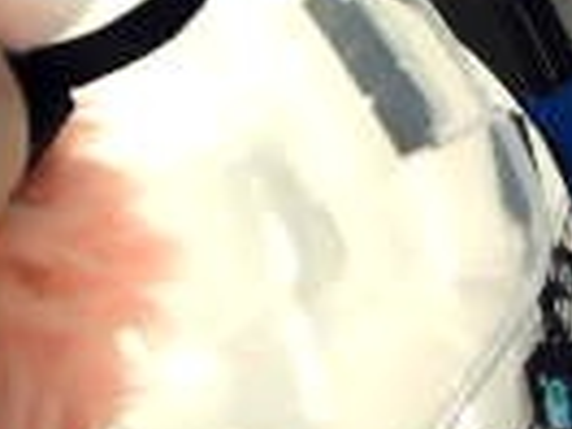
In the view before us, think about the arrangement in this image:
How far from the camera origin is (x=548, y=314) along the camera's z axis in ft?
1.25

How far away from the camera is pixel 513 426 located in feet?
1.16

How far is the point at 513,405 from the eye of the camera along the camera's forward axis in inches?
14.05

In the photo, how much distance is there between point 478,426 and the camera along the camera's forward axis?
333 millimetres

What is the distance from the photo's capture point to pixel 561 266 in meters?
0.41

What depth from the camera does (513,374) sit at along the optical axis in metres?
0.36
